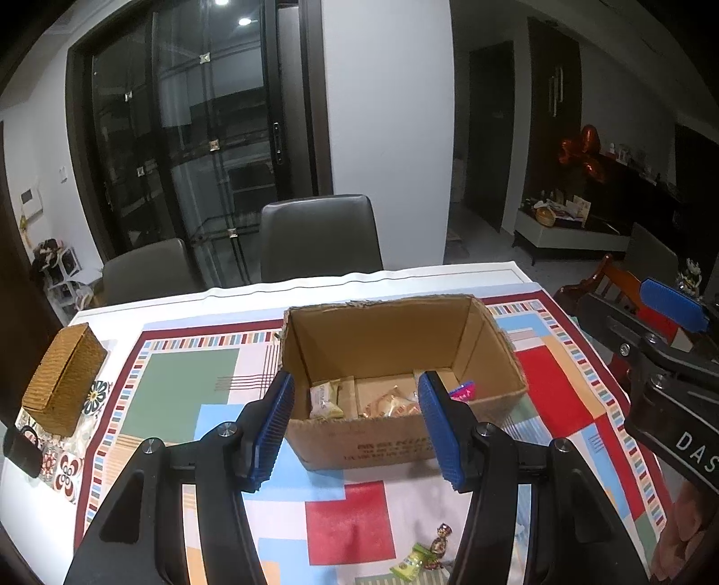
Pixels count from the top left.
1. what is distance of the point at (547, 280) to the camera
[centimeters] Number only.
184.3
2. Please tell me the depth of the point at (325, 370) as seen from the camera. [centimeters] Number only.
38.2
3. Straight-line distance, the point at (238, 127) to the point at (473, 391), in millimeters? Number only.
1410
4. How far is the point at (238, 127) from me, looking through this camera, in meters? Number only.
1.047
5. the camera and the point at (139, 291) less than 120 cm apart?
Yes.
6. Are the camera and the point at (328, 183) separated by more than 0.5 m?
Yes.
